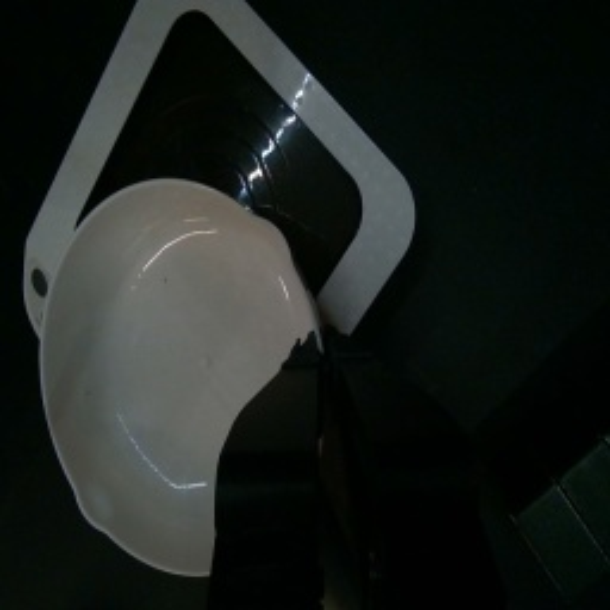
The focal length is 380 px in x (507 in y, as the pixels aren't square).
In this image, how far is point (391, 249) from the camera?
7.01 inches

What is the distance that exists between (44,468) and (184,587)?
112 mm

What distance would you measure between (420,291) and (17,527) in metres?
0.290

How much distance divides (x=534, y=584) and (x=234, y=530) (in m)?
0.186

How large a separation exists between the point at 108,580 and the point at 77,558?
0.025 m

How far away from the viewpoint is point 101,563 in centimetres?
24.2

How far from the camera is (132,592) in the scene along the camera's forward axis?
0.780 feet

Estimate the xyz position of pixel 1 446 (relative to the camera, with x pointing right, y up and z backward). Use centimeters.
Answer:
(-20.8, -7.3, -25.2)

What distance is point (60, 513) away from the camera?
24.6cm

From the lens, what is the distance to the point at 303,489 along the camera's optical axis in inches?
2.80

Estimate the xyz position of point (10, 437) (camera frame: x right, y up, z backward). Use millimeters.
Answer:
(-200, -68, -250)

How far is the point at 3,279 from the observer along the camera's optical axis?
0.779 feet

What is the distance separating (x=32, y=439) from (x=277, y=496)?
0.830ft

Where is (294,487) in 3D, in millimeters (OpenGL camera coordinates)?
(-2, -26, -71)

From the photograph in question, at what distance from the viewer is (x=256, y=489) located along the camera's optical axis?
71 millimetres

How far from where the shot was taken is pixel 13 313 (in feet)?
0.789

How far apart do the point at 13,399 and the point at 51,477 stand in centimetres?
4.7

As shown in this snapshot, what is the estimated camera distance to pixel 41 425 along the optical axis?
0.801ft
